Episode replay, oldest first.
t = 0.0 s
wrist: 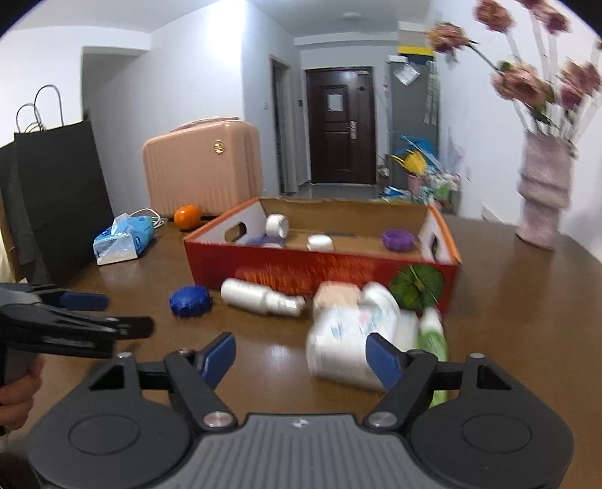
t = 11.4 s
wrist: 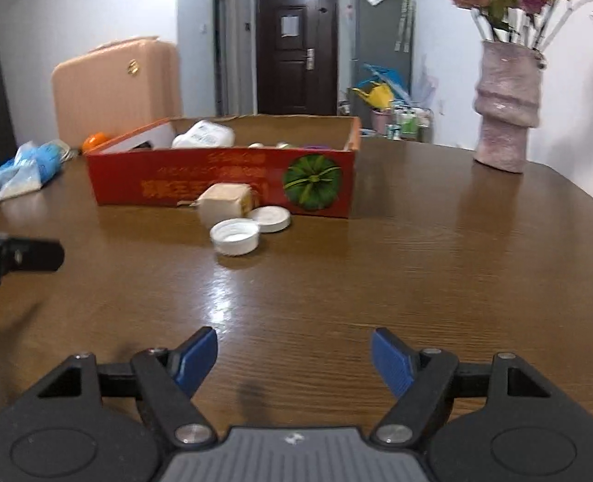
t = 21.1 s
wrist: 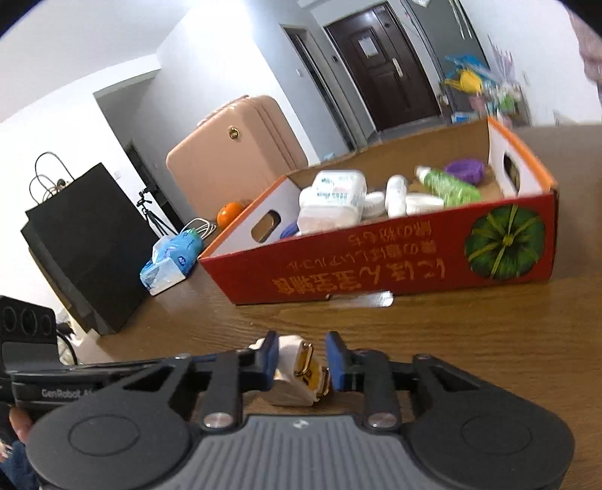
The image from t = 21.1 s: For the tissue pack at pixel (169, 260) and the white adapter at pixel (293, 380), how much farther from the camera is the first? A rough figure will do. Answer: 0.3 meters
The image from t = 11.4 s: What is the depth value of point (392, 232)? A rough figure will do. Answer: 0.3 meters
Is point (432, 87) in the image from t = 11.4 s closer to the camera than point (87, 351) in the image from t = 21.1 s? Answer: No
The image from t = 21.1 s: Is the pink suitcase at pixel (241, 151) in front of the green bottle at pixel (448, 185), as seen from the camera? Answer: No
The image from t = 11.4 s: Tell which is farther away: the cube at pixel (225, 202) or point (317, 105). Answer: Point (317, 105)
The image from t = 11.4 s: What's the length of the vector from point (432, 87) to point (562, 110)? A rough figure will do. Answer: 1.5 meters
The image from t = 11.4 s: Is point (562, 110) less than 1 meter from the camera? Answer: Yes
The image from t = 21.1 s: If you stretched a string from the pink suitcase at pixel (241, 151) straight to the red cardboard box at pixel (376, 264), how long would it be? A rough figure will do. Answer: 0.4 meters
